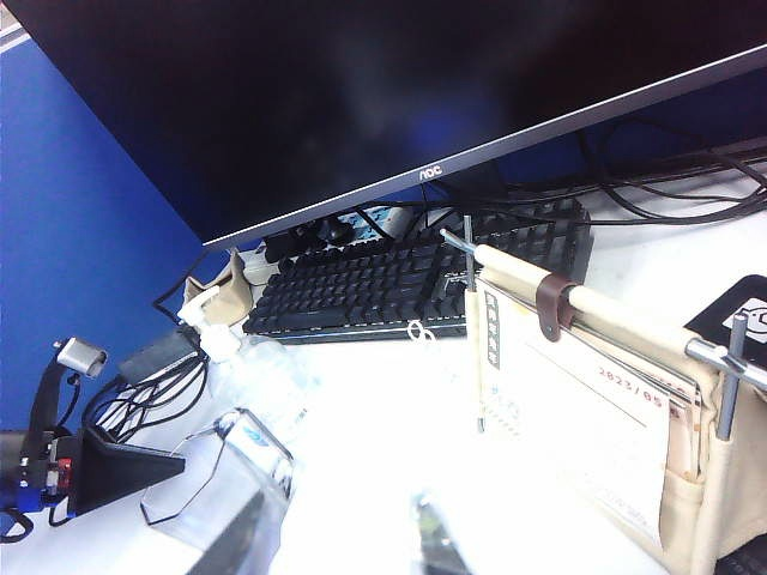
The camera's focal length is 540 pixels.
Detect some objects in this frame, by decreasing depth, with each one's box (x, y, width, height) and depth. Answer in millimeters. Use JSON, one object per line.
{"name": "black keyboard", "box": [243, 199, 348, 145], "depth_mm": 605}
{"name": "black cable", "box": [576, 129, 83, 89], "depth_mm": 579}
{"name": "black computer monitor", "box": [6, 0, 761, 248], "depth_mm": 529}
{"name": "white paper sheet", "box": [477, 282, 192, 263], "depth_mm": 301}
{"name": "beige fabric organizer", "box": [466, 246, 301, 329], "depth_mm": 259}

